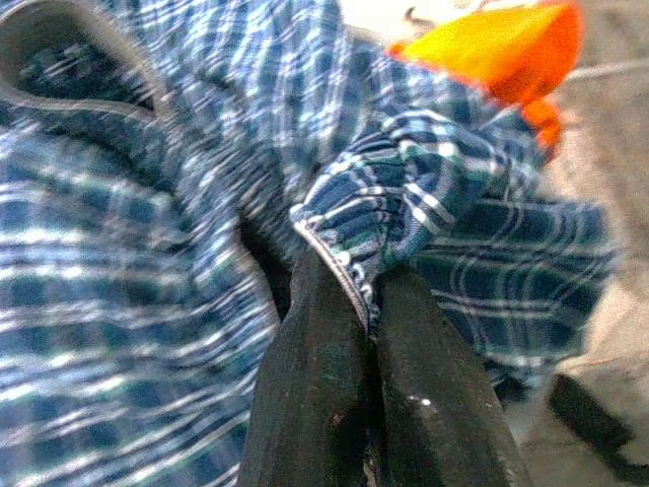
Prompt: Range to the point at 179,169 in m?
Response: 0.173

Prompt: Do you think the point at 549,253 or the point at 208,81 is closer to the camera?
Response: point at 549,253

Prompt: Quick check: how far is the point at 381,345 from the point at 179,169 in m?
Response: 0.137

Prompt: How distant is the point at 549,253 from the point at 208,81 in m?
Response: 0.159

